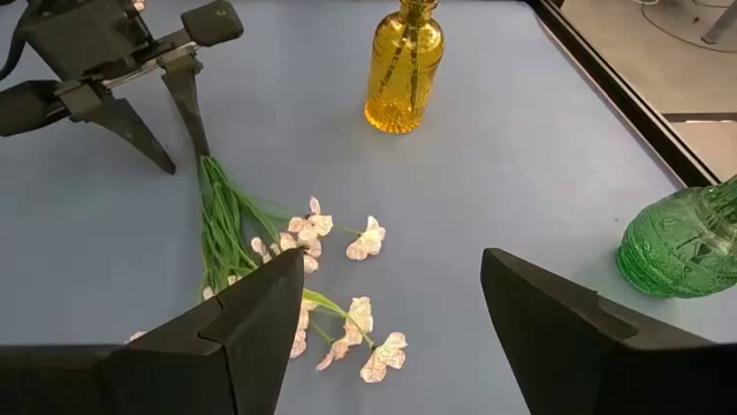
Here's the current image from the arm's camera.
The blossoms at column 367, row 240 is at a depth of 29.3 cm.
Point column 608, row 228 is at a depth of 33.9 cm.
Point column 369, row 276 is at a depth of 28.4 cm.
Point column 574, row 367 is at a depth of 6.8 cm.
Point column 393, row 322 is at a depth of 26.4 cm.
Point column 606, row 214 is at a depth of 34.9 cm.
